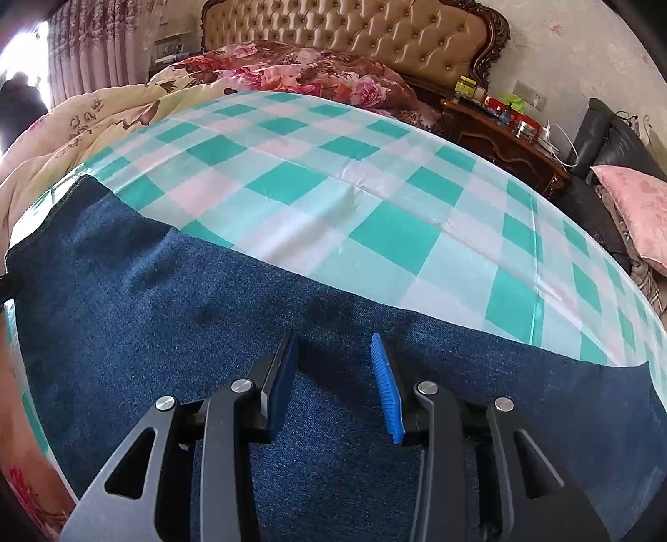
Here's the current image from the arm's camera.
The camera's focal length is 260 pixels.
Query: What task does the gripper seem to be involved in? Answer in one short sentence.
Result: It seems to be handling or folding a piece of dark blue denim fabric on a bed.
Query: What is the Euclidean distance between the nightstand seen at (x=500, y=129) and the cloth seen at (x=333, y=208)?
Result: They're about 34.9 in apart.
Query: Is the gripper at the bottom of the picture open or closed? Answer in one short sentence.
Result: The gripper is open, with a clear gap between its two fingers.
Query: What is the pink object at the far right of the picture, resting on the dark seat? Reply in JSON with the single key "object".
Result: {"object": "pillow"}
